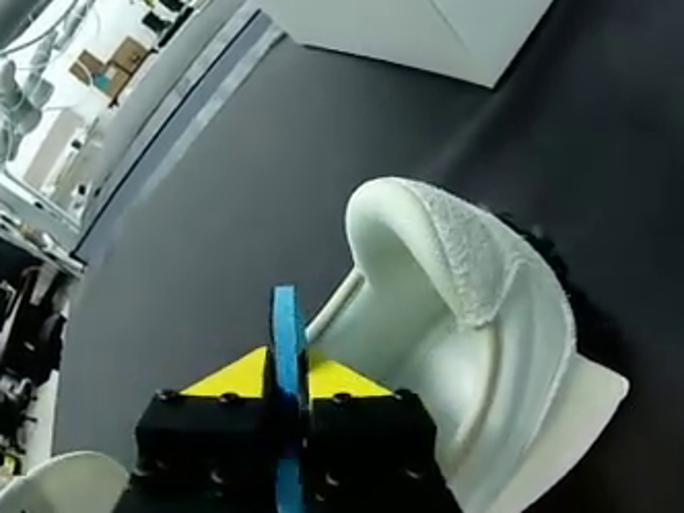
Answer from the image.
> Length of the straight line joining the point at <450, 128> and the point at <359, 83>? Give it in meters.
0.143 m
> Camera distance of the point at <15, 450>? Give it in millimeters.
3017 mm
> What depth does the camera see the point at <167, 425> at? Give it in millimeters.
74 mm
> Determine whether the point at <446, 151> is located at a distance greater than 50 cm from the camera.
no
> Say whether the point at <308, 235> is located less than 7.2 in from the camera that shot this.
no
